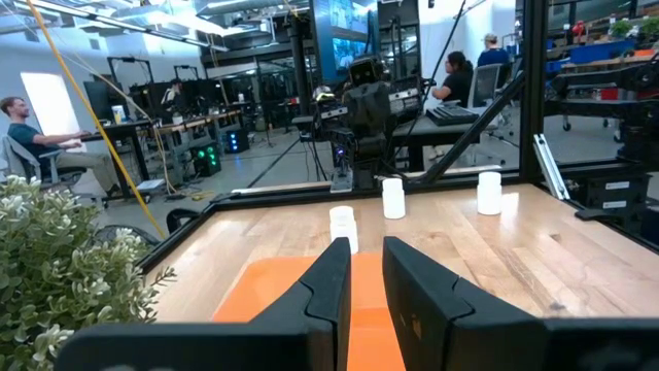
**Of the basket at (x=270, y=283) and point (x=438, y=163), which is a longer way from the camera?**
Point (x=438, y=163), it's more distant.

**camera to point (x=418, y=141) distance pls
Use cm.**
I'd say 116.4 cm.

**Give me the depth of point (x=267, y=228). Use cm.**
Somewhere near 66.4 cm.

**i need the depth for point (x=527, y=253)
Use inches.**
18.0 in or so.

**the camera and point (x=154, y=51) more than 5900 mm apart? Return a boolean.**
False

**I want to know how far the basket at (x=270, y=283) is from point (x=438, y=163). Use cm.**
roughly 53.8 cm

